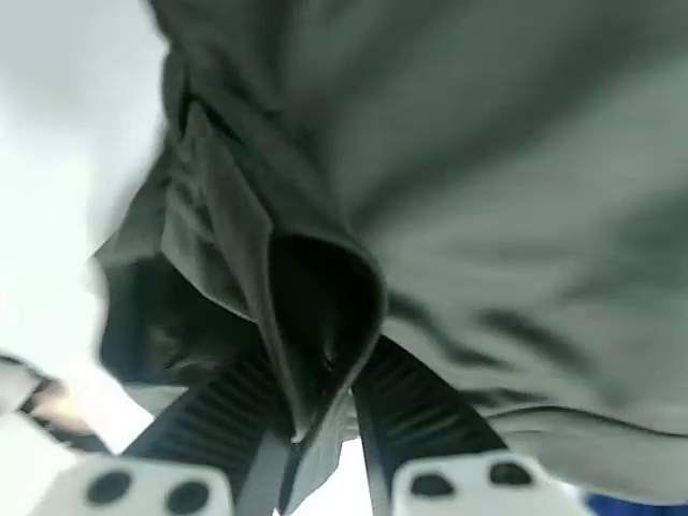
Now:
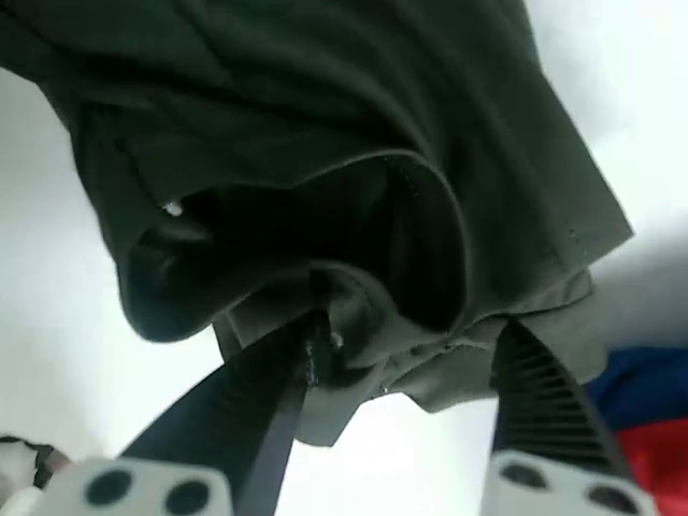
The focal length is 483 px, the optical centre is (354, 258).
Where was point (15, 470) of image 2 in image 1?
[12, 398]
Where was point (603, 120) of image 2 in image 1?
out of view
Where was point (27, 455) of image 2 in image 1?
[28, 383]
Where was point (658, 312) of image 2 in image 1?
out of view
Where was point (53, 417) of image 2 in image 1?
[79, 355]
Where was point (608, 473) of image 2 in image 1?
on the gripper
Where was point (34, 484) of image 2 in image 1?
[22, 413]
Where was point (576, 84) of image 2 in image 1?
out of view
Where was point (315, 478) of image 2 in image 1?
[335, 490]
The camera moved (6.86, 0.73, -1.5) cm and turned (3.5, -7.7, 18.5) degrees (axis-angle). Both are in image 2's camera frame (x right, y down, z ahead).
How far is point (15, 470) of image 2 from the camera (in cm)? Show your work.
In image 1: (12, 398)
Lens distortion: small
Without the rotation = (12, 398) rotated by (-3.5, 7.7, -18.5) degrees = (155, 506)
Disparity in x = 155 - 15 = 140 px
Pixels from centre = 155 - 354 = -199 px
Depth = (focal length * move right - pixels from centre * move ahead) / disparity = (483 * 6.86 - (-199) * (-1.5)) / 140 = (3313.38 - 298.5) / 140 = 3014.88 / 140 = 21.5 cm
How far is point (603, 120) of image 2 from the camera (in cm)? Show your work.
In image 1: out of view, so can't triangulate
Estimated depth ~ 12.7 cm
